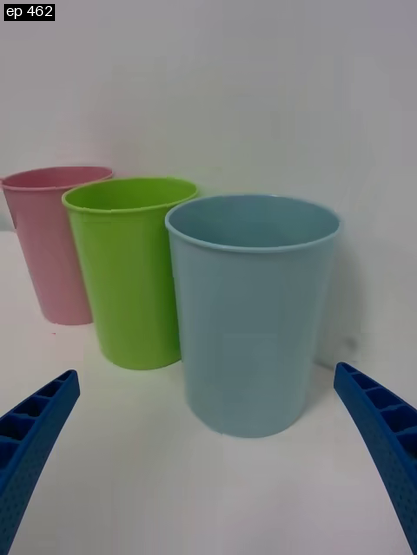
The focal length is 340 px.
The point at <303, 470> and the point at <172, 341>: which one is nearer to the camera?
point at <303, 470>
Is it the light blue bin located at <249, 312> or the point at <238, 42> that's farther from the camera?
point at <238, 42>
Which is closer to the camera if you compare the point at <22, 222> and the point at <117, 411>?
point at <117, 411>
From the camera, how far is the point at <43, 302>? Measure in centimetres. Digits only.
55.0
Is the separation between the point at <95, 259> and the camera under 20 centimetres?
nope
